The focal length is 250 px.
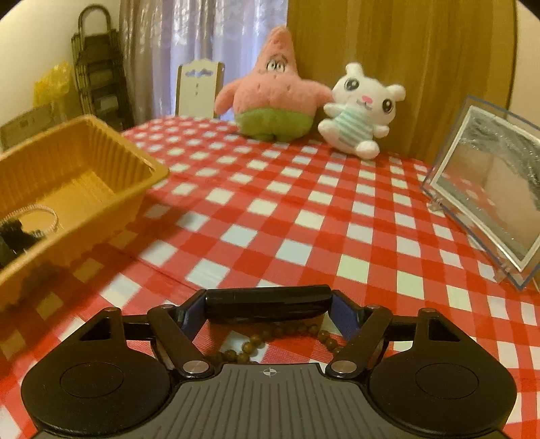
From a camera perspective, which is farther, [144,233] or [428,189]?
[428,189]

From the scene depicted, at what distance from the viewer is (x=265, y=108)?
16.46 inches

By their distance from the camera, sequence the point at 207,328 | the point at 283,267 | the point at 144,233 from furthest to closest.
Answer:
the point at 144,233, the point at 283,267, the point at 207,328

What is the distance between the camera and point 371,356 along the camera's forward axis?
0.201ft

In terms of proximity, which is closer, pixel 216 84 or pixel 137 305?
pixel 137 305

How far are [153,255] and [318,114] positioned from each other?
1.308 ft

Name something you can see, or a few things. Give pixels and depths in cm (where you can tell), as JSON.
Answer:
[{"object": "tray", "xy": [101, 135], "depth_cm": 24.9}, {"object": "pearl bracelet", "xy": [41, 212]}, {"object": "white rabbit plush", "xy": [360, 104], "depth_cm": 37.7}, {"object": "brown bead string", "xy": [257, 340]}, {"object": "pink starfish plush", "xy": [273, 91], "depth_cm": 40.0}, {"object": "black bar", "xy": [268, 301], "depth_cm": 13.0}]

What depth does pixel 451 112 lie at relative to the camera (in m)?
0.372

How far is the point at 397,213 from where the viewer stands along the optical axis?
285 millimetres

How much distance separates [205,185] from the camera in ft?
1.038

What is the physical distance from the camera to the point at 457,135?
26.5 cm

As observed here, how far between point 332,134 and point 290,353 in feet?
1.215

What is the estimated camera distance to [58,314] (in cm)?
14.4

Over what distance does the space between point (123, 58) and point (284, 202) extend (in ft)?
7.670

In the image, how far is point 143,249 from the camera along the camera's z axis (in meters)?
0.216

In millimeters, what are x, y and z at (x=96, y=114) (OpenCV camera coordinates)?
(-1454, -995, 1586)

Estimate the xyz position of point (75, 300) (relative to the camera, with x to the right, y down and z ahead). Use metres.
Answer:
(-0.160, 0.056, 0.158)

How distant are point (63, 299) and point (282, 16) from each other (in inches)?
61.10
